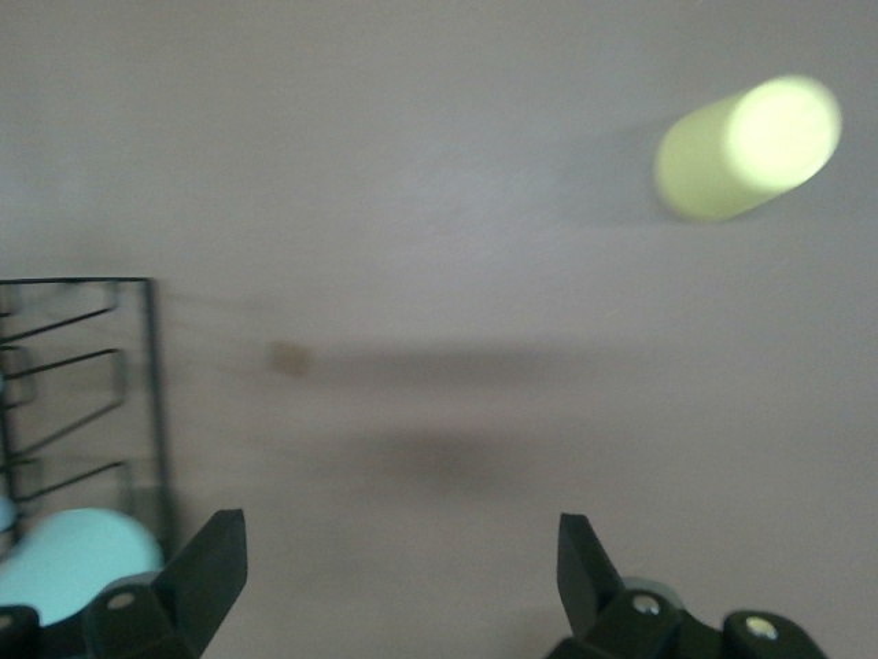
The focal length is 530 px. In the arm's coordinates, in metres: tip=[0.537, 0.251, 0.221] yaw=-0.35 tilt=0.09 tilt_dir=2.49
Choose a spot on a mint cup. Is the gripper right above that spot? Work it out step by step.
Mint cup: at (69, 566)
Spot straight below the gripper: (451, 385)
Gap right in the image ≈ -0.226 m
Gap up in the image ≈ -0.093 m
Image right, in the arm's axes = (cos(yaw), sin(yaw)) = (cos(-0.35), sin(-0.35)) = (0.939, -0.343)
Image up, in the arm's axes = (-sin(yaw), cos(yaw)) = (0.343, 0.939)
Move = gap right · image right + gap up · image up = -0.226 · (0.939, -0.343) + (-0.093) · (0.343, 0.939) = (-0.244, -0.010) m
New position = tip + move = (0.537, 0.251) + (-0.244, -0.010) = (0.293, 0.241) m
Distance to move = √((-0.244)² + (-0.010)²) = 0.244 m
Lined up (within 0.02 m)? 0.244 ≥ 0.02, so no
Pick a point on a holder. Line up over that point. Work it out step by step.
Holder: at (82, 400)
Spot straight below the gripper: (451, 385)
Gap right in the image ≈ -0.286 m
Gap up in the image ≈ -0.012 m
Image right, in the arm's axes = (cos(yaw), sin(yaw)) = (cos(-0.35), sin(-0.35)) = (0.939, -0.343)
Image up, in the arm's axes = (-sin(yaw), cos(yaw)) = (0.343, 0.939)
Move = gap right · image right + gap up · image up = -0.286 · (0.939, -0.343) + (-0.012) · (0.343, 0.939) = (-0.273, 0.087) m
New position = tip + move = (0.537, 0.251) + (-0.273, 0.087) = (0.264, 0.338) m
Distance to move = √((-0.273)² + 0.087²) = 0.287 m
Lined up to begin with (within 0.02 m)? 0.287 ≥ 0.02, so no
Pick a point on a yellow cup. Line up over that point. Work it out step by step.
Yellow cup: at (748, 147)
Spot straight below the gripper: (451, 385)
Gap right in the image ≈ 0.165 m
Gap up in the image ≈ 0.145 m
Image right, in the arm's axes = (cos(yaw), sin(yaw)) = (cos(-0.35), sin(-0.35)) = (0.939, -0.343)
Image up, in the arm's axes = (-sin(yaw), cos(yaw)) = (0.343, 0.939)
Move = gap right · image right + gap up · image up = 0.165 · (0.939, -0.343) + 0.145 · (0.343, 0.939) = (0.205, 0.080) m
New position = tip + move = (0.537, 0.251) + (0.205, 0.080) = (0.742, 0.331) m
Distance to move = √(0.205² + 0.080²) = 0.220 m
Lined up to begin with (within 0.02 m)? 0.220 ≥ 0.02, so no
